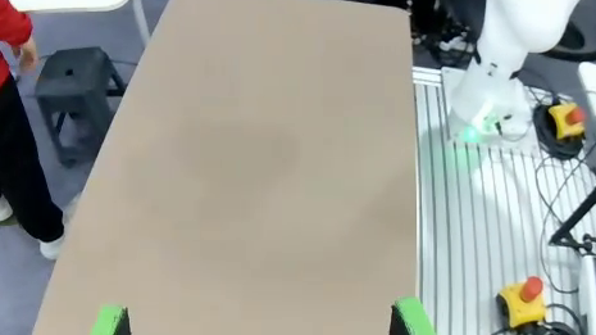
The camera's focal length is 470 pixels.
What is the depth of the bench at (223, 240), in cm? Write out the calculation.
Real span ~ 60.2 cm
Edges: (68, 228), (416, 257)
Span in the image = sqrt((416 - 68)**2 + (257 - 228)**2) = 349 px
Depth = focal length * real span / span in the image = 470 * 60.2 / 349 = 81.1 cm
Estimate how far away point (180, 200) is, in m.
0.801
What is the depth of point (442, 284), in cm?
85.2
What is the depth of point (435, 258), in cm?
88.0
